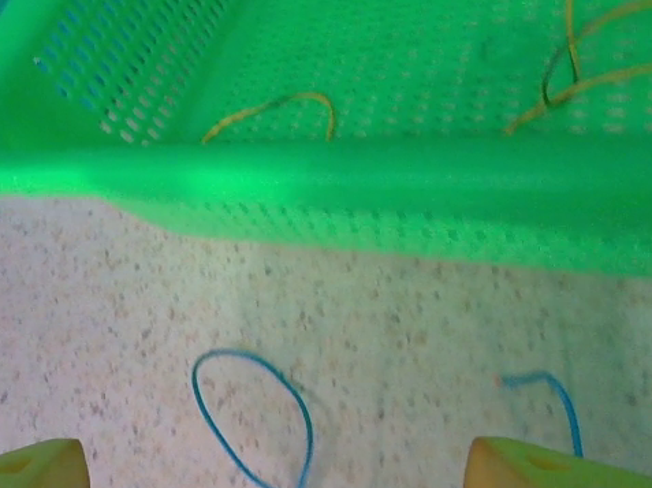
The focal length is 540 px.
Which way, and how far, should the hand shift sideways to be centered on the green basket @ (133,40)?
Left: 6.8 cm.

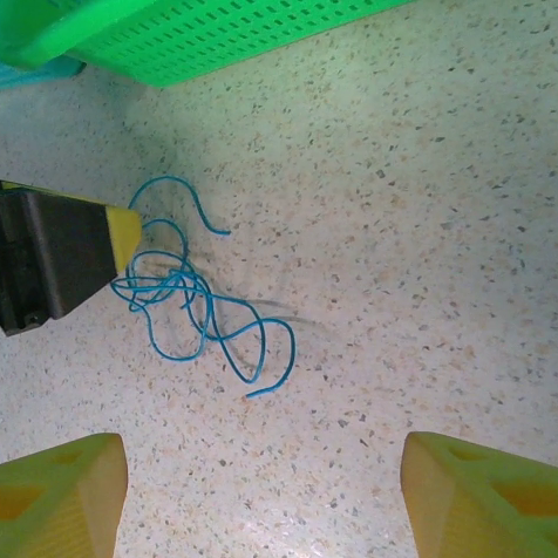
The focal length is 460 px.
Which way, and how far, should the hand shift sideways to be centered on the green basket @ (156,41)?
Left: 5.3 cm.

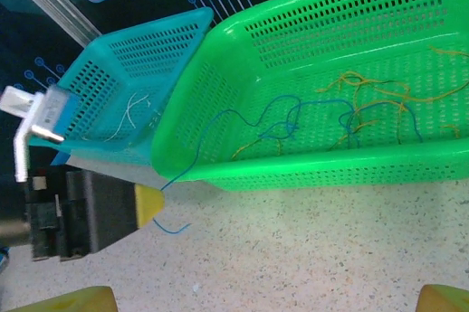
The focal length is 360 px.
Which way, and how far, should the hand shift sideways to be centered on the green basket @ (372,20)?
Right: 13.2 cm.

